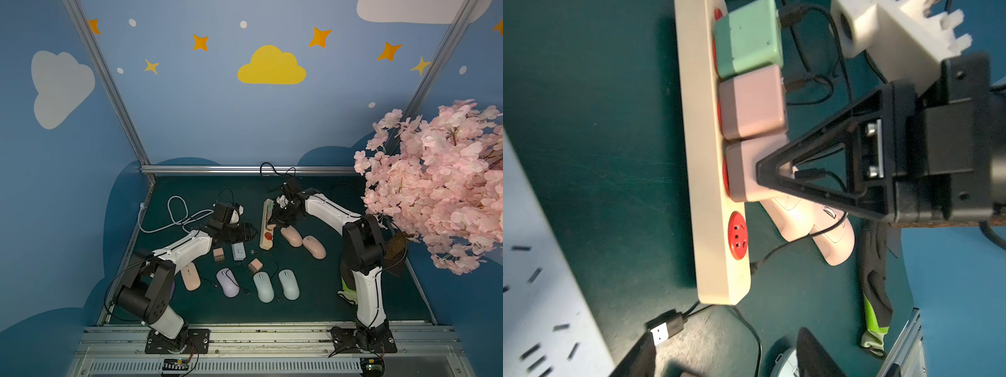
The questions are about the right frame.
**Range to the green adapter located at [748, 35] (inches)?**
Roughly 6.0 inches.

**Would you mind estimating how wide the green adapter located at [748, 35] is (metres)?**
Roughly 0.045 metres.

